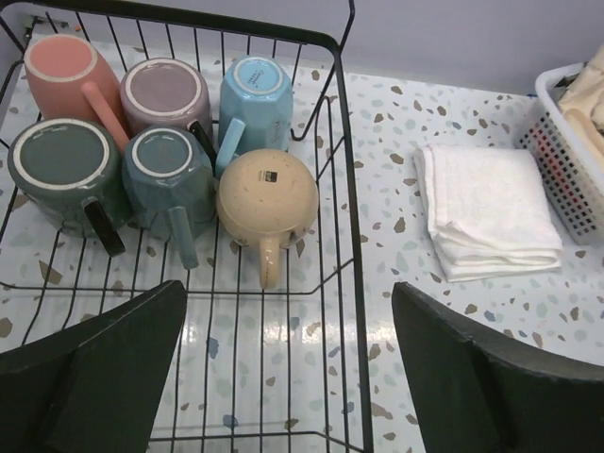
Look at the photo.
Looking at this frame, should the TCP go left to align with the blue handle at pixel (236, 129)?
yes
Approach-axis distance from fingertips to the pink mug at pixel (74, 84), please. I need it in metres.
0.23
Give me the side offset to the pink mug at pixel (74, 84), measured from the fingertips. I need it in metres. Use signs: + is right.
-0.20
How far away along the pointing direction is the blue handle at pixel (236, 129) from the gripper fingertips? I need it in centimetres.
23
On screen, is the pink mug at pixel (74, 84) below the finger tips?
no
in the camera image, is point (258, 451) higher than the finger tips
no
